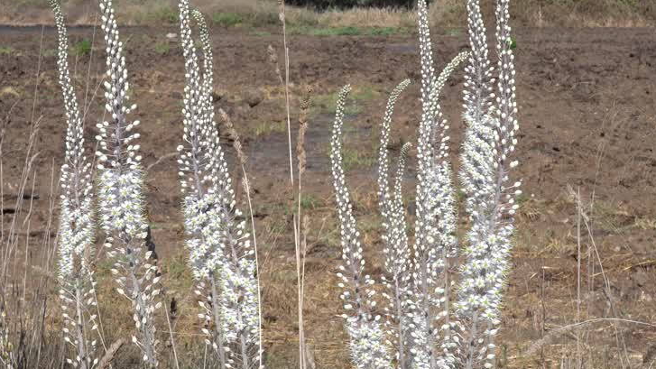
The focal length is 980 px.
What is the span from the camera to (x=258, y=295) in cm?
271

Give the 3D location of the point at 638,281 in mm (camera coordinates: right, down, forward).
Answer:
(2420, 758, 7802)

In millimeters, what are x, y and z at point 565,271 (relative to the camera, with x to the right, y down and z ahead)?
(1910, 696, 8028)

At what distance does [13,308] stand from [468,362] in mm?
2729

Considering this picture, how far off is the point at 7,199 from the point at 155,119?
17.0 feet

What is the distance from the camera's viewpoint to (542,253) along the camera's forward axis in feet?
26.6

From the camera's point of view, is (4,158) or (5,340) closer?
(5,340)

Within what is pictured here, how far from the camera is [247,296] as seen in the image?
2.69 metres

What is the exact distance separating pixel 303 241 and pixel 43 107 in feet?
43.7

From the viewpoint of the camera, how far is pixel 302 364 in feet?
9.32

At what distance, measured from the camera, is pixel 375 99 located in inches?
652

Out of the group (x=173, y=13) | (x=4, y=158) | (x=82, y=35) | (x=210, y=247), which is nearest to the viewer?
(x=210, y=247)

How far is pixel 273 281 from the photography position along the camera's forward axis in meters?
7.79

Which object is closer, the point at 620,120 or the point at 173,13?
the point at 620,120

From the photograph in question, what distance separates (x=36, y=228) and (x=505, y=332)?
4.49m

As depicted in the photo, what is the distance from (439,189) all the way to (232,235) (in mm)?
672

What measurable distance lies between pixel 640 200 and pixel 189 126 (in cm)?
834

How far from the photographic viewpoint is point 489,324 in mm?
2549

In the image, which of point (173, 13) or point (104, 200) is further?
point (173, 13)

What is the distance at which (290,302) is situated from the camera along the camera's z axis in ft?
24.7

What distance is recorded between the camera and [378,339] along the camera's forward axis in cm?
288

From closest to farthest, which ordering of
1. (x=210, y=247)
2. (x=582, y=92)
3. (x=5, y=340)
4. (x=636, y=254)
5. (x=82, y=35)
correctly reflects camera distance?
(x=5, y=340) → (x=210, y=247) → (x=636, y=254) → (x=582, y=92) → (x=82, y=35)

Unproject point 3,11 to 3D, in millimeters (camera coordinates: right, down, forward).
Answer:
(-12045, -6419, 35675)
